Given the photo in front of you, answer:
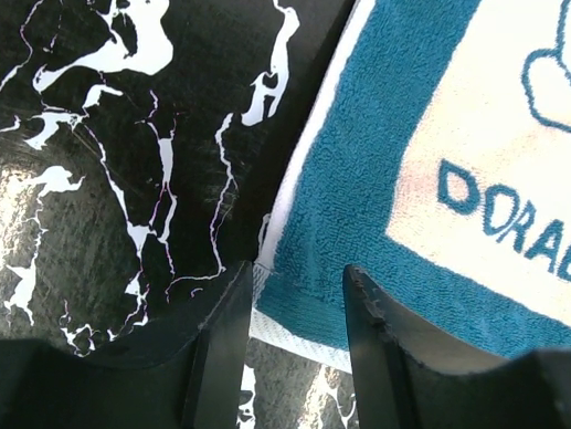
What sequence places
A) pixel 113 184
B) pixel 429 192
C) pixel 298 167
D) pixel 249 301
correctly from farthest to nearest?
1. pixel 429 192
2. pixel 298 167
3. pixel 113 184
4. pixel 249 301

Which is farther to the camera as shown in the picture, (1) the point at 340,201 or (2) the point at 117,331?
(1) the point at 340,201

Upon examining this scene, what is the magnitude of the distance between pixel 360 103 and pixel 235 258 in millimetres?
85

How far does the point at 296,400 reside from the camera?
19.4cm

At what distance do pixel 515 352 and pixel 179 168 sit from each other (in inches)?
7.63

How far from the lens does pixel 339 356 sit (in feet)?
0.646

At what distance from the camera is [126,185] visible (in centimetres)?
16.2

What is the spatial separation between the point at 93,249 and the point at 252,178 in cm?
6.6

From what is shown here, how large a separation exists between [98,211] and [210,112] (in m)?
0.056

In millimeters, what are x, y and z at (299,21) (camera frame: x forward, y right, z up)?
(182, 6, 81)

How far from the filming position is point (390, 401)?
0.068 m

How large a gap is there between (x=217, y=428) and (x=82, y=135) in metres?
0.114

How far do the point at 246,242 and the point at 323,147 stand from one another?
0.051 meters

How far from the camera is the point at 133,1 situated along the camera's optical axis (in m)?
0.158

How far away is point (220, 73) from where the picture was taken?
17.2 cm

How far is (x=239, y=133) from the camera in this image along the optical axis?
17.6cm

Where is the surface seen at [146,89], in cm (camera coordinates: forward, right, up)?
(16.2, -5.1, 4.6)

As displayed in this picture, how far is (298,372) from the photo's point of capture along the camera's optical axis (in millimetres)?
194

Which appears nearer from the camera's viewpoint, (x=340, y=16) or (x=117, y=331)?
(x=117, y=331)

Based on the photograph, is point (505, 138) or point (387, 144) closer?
point (387, 144)

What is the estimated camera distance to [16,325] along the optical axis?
0.153 meters

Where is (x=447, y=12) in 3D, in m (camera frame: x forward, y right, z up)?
(0.197, 0.075, 0.093)

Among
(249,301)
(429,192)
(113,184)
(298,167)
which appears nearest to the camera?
(249,301)
